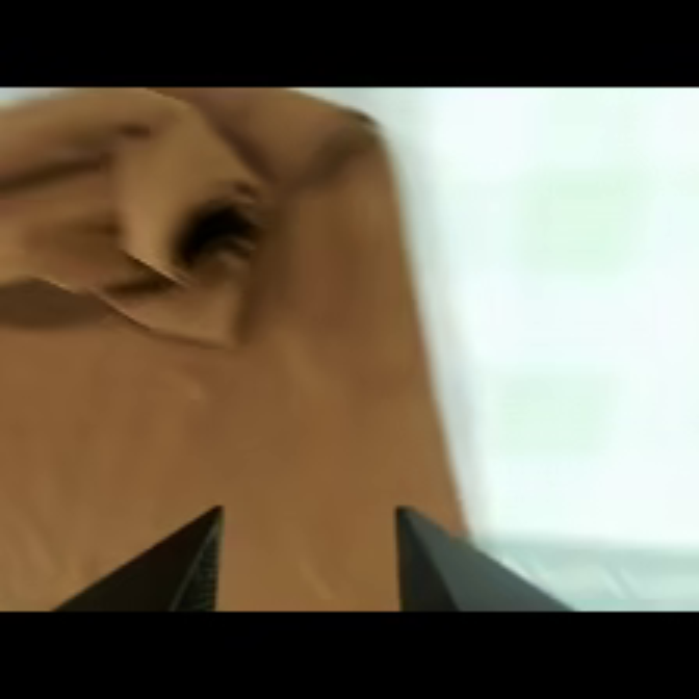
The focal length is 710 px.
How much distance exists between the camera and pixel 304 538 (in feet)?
1.164

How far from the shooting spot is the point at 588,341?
28.3 centimetres

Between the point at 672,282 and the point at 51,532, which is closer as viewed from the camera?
the point at 672,282

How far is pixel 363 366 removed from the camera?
1.069 ft

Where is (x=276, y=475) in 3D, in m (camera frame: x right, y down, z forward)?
(-0.014, 0.043, 0.354)

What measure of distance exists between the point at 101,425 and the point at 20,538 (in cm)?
8.1

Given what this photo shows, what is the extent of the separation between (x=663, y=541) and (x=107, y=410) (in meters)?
0.262

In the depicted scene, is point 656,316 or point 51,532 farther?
point 51,532

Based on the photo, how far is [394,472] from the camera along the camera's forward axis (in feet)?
1.102

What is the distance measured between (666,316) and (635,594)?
0.123m

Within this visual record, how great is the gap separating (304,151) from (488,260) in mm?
89

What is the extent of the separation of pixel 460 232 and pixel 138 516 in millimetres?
214

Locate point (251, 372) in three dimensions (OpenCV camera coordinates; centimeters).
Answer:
(-2.5, -0.7, 34.4)

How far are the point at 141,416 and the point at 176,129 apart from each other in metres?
0.142

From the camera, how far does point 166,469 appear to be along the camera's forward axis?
36.6cm

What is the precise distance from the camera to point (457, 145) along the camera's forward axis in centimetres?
27.9

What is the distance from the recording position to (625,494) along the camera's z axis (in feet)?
0.972

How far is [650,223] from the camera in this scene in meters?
0.261

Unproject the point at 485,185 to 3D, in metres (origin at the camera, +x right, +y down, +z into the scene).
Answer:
(0.072, -0.080, 0.282)

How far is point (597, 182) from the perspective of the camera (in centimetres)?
26.4
